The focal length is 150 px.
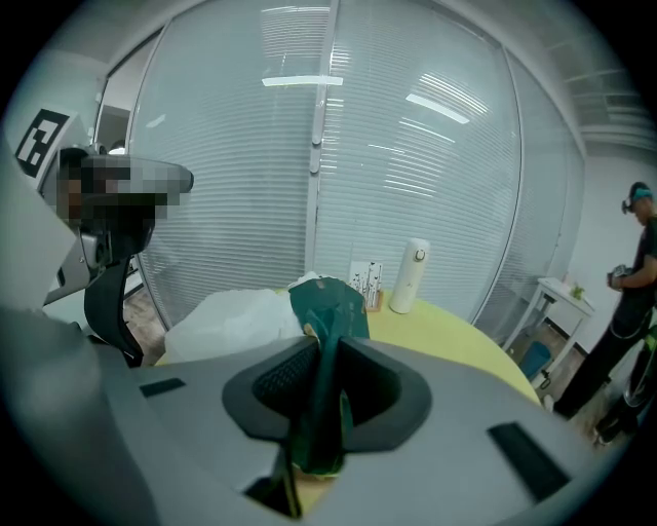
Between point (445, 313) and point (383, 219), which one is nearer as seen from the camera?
point (445, 313)

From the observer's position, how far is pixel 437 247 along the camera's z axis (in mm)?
562

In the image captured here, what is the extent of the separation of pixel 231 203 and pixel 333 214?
0.388 m

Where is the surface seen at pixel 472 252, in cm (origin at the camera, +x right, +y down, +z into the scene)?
(65.5, -4.6, 55.9)

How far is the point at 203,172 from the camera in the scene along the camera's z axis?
0.452m

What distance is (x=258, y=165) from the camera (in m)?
0.463

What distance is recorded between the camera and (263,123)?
403 millimetres

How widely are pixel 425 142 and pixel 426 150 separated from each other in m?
0.030

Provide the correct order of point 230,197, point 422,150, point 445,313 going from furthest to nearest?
1. point 230,197
2. point 422,150
3. point 445,313

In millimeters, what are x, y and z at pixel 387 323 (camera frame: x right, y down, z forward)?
(146, 152, 360)

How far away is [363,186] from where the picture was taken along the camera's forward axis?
491 mm

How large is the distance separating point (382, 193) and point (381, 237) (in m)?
0.161

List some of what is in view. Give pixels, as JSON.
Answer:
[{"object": "green tissue box", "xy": [326, 303]}]

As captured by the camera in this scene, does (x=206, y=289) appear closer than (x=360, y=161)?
No

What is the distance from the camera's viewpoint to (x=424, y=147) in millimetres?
420

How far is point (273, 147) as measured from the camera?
0.441 m

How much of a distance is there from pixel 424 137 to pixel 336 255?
1.801 ft

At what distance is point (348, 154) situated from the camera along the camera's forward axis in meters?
0.450
